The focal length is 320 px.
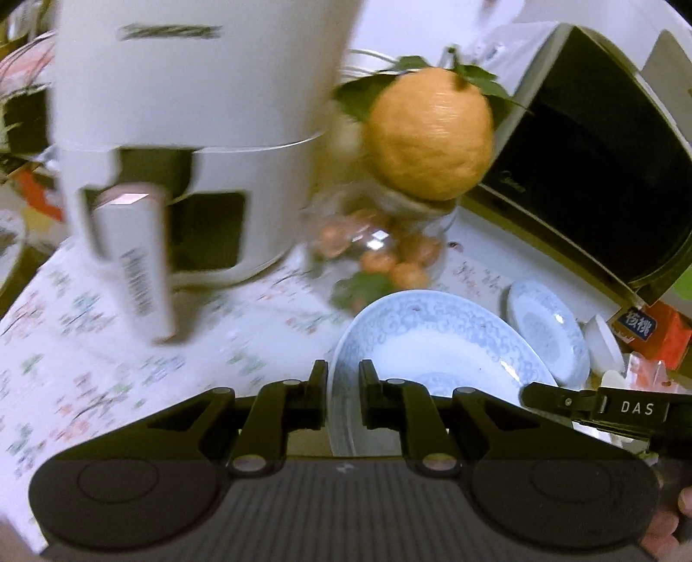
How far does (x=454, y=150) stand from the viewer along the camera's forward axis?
0.18m

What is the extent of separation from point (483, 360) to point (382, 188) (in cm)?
14.0

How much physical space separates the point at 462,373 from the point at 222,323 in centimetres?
18.4

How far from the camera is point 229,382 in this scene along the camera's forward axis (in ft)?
0.72

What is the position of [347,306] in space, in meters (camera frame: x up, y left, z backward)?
(-0.012, -0.003, -0.293)

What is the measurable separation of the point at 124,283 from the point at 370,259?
20.0 centimetres

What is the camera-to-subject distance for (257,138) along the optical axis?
0.563 feet

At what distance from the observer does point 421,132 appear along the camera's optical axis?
6.94 inches

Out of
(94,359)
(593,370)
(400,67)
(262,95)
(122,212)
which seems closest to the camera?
(122,212)

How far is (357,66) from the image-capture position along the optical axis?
0.830 feet

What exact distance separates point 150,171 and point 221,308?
0.14 m

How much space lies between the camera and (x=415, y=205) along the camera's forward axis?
22.6cm

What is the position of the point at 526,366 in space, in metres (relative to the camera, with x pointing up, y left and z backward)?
(-0.050, -0.125, -0.190)

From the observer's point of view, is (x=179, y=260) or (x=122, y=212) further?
(x=179, y=260)

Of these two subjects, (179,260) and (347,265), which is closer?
(179,260)

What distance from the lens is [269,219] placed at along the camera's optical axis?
23.3 cm

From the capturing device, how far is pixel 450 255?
16.42 inches

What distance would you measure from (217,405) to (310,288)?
0.739 feet

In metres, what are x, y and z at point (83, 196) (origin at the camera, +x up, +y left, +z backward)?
(0.067, 0.178, -0.158)

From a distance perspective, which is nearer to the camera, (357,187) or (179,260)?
(179,260)

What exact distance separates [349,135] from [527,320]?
33.9 cm

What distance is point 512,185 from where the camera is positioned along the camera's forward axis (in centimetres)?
32.4

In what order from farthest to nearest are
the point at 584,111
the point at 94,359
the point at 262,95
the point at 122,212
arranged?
the point at 584,111 → the point at 94,359 → the point at 262,95 → the point at 122,212
